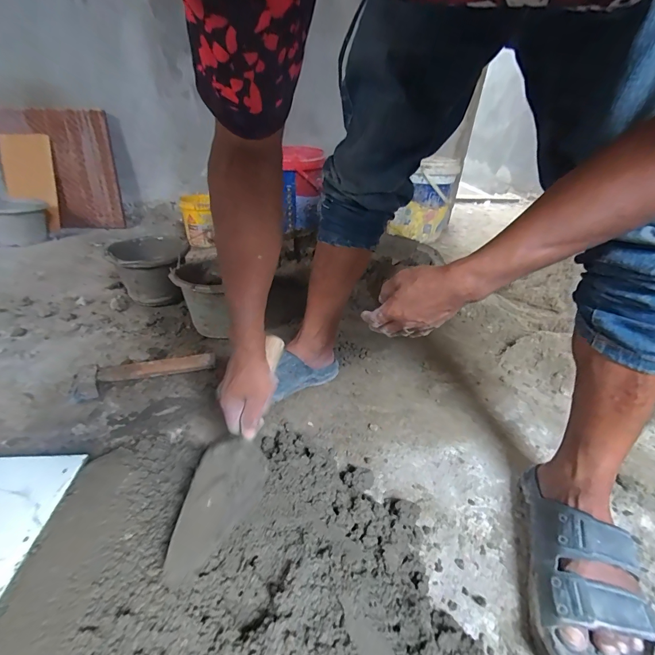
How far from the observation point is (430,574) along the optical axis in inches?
16.24

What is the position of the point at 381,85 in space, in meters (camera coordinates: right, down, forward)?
(0.067, -0.308, 0.419)

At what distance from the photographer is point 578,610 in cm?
35.2

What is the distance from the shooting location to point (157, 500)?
43.6 cm

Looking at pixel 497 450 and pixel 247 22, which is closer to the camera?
pixel 247 22

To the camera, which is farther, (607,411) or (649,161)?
(607,411)

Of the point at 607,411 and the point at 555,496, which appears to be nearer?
the point at 607,411

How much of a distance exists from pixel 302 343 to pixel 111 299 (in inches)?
27.01

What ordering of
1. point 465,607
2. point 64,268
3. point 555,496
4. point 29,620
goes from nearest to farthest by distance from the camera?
point 29,620 → point 465,607 → point 555,496 → point 64,268

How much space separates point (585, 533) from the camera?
0.392 meters

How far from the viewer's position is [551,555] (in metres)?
0.399

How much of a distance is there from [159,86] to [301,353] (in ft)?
5.318

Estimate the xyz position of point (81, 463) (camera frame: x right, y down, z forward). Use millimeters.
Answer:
(-356, 197, 462)

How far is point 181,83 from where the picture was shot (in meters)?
1.523

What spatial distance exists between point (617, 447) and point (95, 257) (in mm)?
1594

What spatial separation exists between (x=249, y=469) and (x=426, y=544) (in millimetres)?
256

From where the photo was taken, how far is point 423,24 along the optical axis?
1.235ft

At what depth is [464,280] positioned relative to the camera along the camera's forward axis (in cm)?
34.5

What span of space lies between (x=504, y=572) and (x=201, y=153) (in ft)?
6.332

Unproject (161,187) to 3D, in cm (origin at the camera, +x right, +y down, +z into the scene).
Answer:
(-87.4, -73.2, 168.4)

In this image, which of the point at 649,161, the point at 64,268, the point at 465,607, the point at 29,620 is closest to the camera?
the point at 649,161

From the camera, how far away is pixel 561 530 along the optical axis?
16.03 inches

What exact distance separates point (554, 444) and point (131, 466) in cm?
70.5
